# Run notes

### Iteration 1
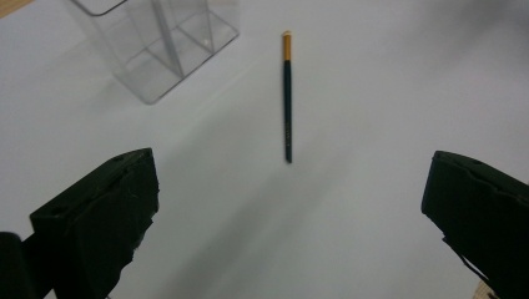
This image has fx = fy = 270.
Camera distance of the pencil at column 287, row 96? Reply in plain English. Estimated at 10.5 inches.
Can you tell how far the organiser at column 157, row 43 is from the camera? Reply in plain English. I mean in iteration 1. Roughly 8.3 inches from the viewpoint.

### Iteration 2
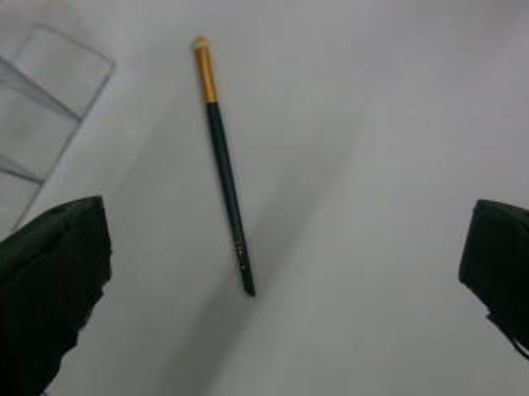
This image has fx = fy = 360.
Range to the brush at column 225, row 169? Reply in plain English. It's 7.9 inches away.
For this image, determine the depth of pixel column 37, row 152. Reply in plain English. Its depth is about 7.7 inches.
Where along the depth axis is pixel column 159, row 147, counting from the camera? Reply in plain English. About 8.0 inches from the camera.
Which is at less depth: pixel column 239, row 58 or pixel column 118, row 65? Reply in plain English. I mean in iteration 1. It's pixel column 118, row 65.
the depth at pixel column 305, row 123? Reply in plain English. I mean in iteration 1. Approximately 10.1 inches.
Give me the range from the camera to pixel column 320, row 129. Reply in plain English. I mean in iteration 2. Pixel column 320, row 129 sits about 8.3 inches away.
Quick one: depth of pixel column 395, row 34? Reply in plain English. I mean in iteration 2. Close to 8.7 inches.
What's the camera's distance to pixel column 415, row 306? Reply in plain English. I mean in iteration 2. I'd say 7.8 inches.
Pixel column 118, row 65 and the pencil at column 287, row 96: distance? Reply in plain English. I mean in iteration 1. I'd say 5.9 inches.
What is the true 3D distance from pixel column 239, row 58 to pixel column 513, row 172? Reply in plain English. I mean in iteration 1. The distance is about 11.2 inches.
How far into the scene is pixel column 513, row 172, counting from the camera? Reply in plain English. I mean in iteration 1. Pixel column 513, row 172 sits about 9.8 inches away.
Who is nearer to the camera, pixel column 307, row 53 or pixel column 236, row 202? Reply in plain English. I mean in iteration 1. Pixel column 236, row 202 is nearer.
